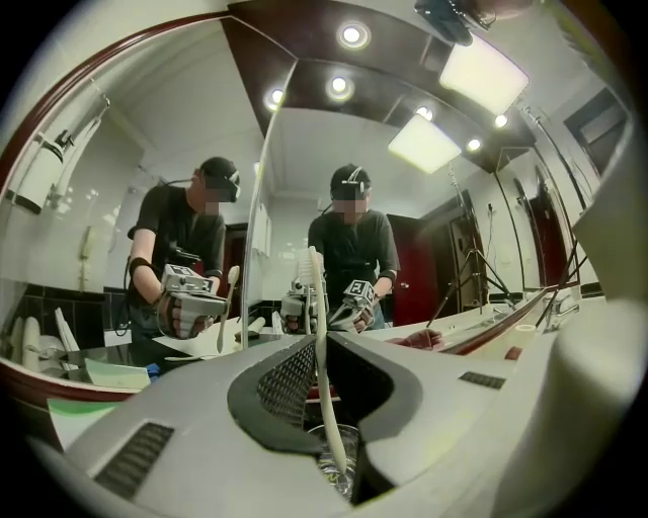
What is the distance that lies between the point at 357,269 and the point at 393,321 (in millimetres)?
1074

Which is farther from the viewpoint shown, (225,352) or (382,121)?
(382,121)

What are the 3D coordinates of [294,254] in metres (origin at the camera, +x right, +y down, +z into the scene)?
(-0.287, -0.033, 1.667)

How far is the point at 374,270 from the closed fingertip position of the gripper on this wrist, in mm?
932

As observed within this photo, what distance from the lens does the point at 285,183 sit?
1.602 m

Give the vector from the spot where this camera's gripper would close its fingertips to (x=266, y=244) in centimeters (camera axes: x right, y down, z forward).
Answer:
(-47.4, -16.8, 118.0)

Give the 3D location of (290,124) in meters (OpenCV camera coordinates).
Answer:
(-0.222, -0.982, 0.908)

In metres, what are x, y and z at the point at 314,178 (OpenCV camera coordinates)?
(-0.062, -0.853, 1.538)

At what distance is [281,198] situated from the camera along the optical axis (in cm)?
174.9

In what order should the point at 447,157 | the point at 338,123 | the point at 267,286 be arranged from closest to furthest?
the point at 447,157 < the point at 338,123 < the point at 267,286

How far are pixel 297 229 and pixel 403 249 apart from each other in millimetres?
1314

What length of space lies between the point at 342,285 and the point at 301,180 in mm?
1247

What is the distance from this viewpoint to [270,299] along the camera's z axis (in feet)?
5.068

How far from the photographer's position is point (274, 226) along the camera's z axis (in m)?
1.680

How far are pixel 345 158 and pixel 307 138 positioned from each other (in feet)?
1.320

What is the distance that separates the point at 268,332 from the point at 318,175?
1.546 metres

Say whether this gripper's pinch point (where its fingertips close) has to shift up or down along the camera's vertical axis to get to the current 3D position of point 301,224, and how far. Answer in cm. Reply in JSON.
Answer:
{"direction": "up", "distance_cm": 44.2}

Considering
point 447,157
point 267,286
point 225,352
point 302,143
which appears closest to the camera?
point 225,352

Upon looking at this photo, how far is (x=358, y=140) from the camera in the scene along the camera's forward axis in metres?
1.040

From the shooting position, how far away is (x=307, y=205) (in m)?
1.796

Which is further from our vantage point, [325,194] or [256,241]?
[325,194]

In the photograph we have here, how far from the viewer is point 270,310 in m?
1.520

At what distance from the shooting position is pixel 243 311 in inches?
6.77

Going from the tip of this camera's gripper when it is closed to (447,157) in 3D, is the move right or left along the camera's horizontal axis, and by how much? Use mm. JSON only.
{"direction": "right", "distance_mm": 807}

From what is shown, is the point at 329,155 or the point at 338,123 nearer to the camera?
the point at 338,123

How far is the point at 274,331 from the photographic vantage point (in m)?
0.969

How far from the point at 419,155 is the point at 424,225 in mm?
1416
